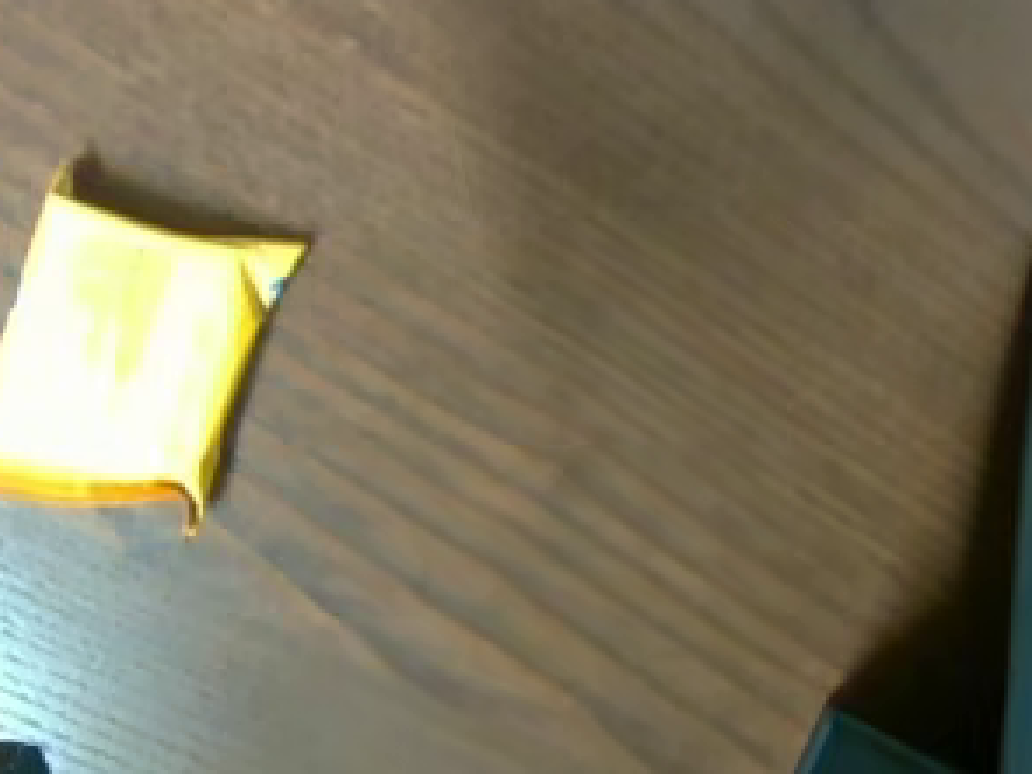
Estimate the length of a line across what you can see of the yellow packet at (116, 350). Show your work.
Physical span: about 7.2 cm
Edges: (59, 502), (163, 230)
Span in pixels = sqrt((163 - 59)^2 + (502 - 230)^2) = 291 px
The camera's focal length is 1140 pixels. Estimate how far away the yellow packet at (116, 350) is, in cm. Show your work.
Distance from the camera = focal length * physical span / span in pixels = 1140 * 7.2 / 291 = 28.2 cm
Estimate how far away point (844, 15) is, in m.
0.336
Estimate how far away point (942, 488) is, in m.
0.348
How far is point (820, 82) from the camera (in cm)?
33.4
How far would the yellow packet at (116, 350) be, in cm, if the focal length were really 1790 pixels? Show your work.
Distance from the camera = focal length * physical span / span in pixels = 1790 * 7.2 / 291 = 44.3 cm
